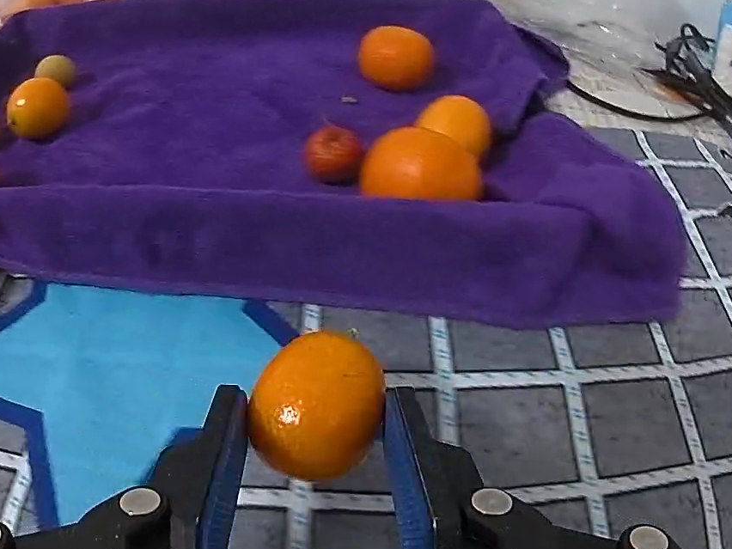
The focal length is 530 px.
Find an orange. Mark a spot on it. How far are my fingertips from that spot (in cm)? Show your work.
Where the fingertips would meet: pixel (319, 413), depth ≈ 12.9 cm
Orange: pixel (315, 406), depth ≈ 10.4 cm
Forward = object depth - fingertip depth = 10.4 - 12.9 = -2.5 cm
Right of the fingertips ≈ -0.1 cm
Down from the fingertips ≈ -0.8 cm
Total distance = √(forward² + right² + down²) = √((-2.5)² + (-0.1)² + (-0.8)²) = 2.6 cm
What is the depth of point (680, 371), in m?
0.153
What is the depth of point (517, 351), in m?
0.164
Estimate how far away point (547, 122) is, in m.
0.198
